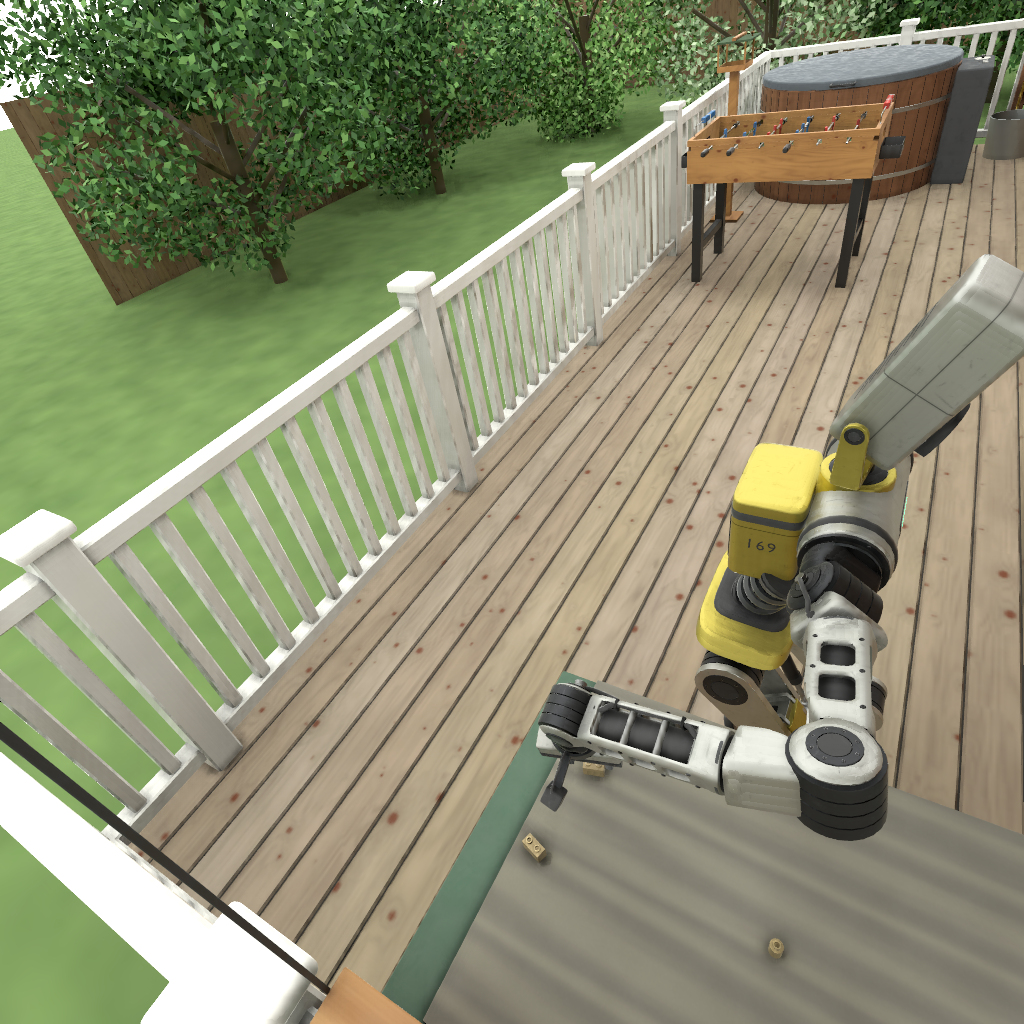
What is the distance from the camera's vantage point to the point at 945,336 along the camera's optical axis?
715mm

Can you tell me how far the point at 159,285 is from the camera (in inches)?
330.34

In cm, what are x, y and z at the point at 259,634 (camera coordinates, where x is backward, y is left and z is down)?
(-319.0, 127.9, 62.1)

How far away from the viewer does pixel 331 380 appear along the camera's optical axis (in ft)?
6.954

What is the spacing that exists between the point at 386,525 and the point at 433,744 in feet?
3.102

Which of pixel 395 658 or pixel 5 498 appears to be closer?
pixel 395 658

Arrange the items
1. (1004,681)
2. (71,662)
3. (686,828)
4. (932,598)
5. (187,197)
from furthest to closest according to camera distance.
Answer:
(187,197) → (932,598) → (1004,681) → (71,662) → (686,828)

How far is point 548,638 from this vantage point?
7.373 ft

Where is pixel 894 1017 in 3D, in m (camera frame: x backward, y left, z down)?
(-0.699, -0.425, 0.561)

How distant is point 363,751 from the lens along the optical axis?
202.2 cm

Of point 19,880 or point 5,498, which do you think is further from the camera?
point 5,498

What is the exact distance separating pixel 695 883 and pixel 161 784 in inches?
67.55

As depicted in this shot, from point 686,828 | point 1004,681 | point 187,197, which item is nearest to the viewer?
point 686,828

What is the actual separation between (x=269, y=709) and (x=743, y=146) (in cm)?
394.1

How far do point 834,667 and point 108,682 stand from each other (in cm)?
343.3

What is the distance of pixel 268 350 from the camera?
604.7 cm

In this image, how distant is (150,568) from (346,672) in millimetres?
2154

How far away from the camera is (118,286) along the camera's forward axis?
7959 mm

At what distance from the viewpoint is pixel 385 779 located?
1936 millimetres

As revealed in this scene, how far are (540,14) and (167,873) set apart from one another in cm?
1041.5

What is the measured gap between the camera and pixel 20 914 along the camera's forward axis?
230.4 centimetres

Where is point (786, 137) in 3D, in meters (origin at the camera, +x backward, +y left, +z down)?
(-3.612, -1.575, -2.148)

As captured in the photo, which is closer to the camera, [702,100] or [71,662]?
[71,662]
